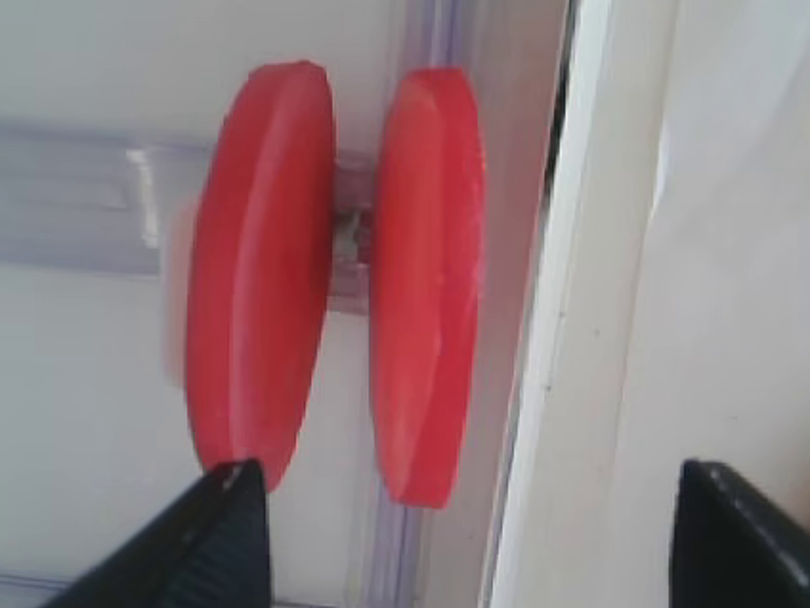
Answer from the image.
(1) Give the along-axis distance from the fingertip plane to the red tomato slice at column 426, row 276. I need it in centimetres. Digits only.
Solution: 3.0
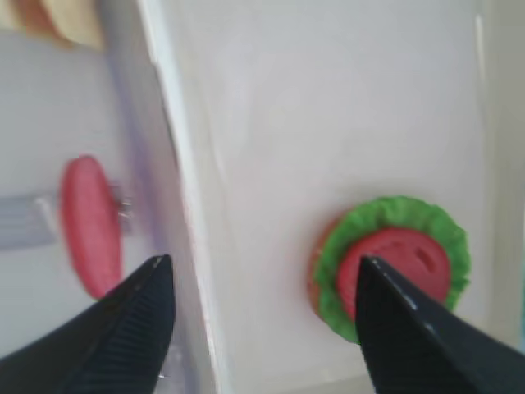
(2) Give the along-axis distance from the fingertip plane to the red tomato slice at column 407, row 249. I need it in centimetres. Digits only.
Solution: 14.3
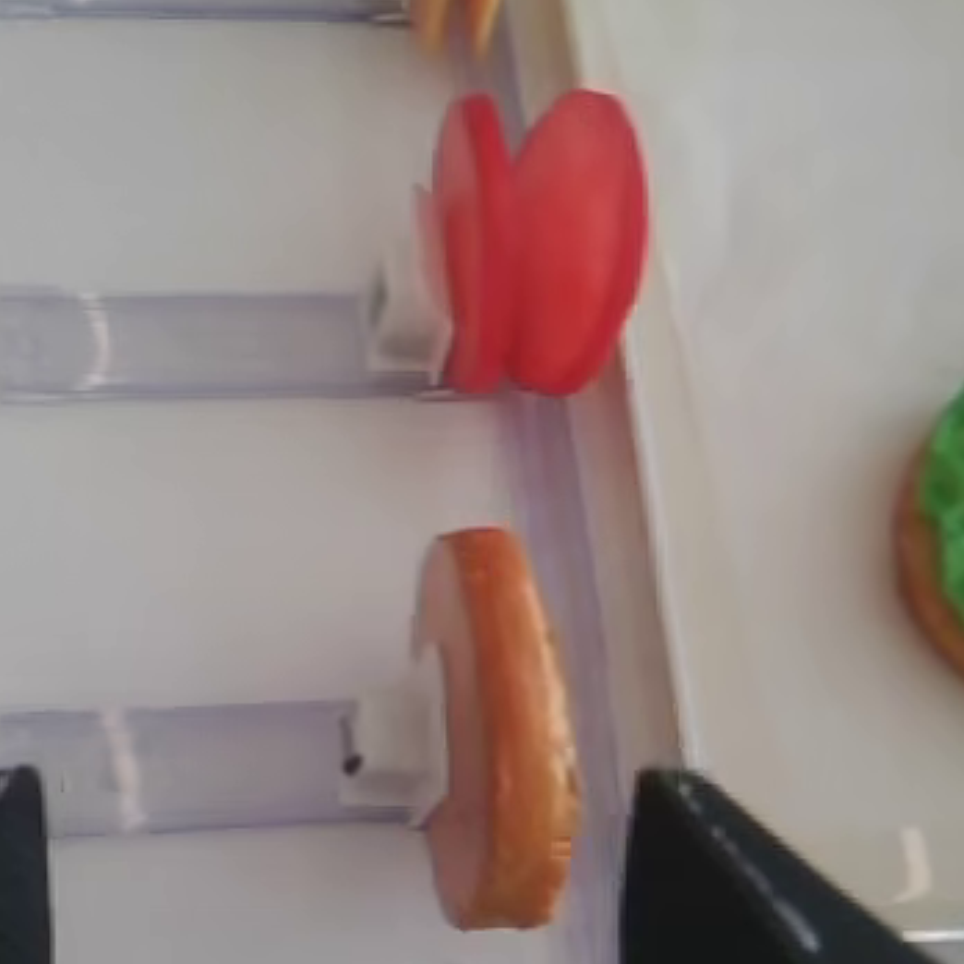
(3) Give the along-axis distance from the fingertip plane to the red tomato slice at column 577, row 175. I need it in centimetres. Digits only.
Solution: 26.2
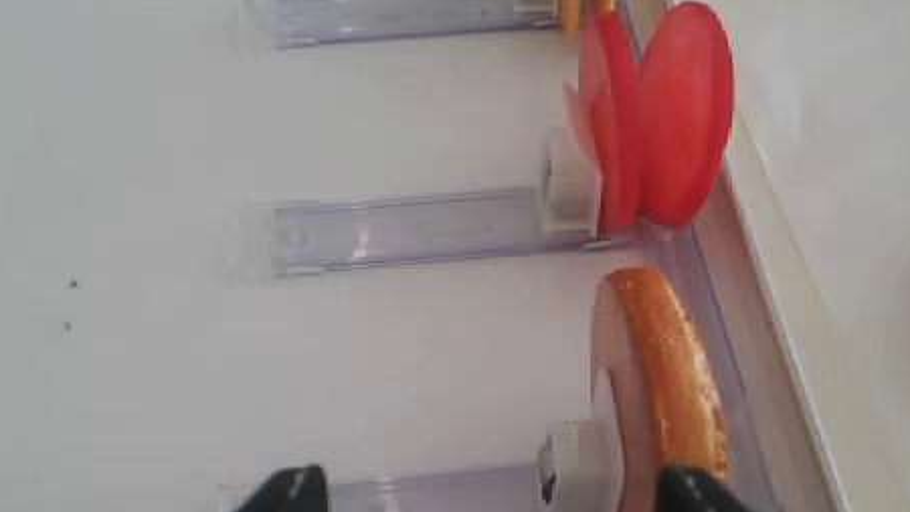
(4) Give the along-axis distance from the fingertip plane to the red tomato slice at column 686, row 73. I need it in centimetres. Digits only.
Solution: 25.5
